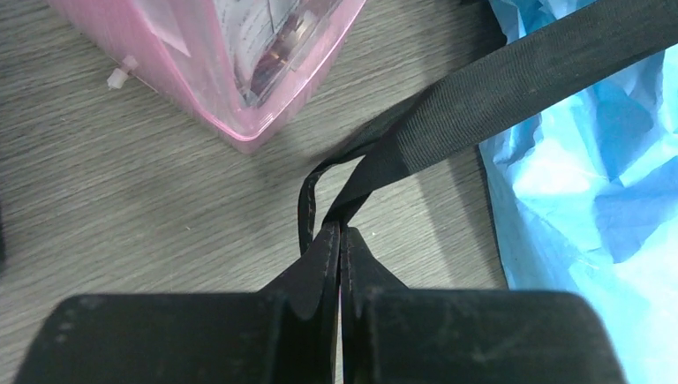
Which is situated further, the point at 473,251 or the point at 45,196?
the point at 473,251

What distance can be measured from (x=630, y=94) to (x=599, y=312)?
9.3 centimetres

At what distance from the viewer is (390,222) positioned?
0.216m

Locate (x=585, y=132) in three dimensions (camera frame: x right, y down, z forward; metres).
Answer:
(0.108, -0.026, 0.163)

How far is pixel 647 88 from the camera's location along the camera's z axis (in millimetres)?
143

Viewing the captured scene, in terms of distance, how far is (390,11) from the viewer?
0.637 ft

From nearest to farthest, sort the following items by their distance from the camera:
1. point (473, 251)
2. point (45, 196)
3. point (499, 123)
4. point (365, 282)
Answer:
point (365, 282), point (499, 123), point (45, 196), point (473, 251)

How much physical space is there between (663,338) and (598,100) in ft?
0.339

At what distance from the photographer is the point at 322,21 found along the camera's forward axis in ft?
0.404

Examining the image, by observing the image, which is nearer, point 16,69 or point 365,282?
point 365,282

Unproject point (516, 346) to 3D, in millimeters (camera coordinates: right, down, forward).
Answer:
(15, 13, 31)

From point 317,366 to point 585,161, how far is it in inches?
6.23

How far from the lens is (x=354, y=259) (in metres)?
0.105

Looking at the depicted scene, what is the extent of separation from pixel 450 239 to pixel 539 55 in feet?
0.455

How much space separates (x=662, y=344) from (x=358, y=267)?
5.89 inches

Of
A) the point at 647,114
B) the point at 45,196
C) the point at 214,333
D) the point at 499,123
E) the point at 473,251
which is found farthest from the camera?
the point at 473,251

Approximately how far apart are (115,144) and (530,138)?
187 mm

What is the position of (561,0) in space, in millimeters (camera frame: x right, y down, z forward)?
(89, -76, 148)

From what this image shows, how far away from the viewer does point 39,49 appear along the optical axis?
162 mm

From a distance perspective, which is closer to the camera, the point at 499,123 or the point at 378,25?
the point at 499,123

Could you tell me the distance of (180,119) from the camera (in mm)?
180

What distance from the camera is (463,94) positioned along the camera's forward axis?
4.49 inches

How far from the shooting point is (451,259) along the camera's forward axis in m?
0.230
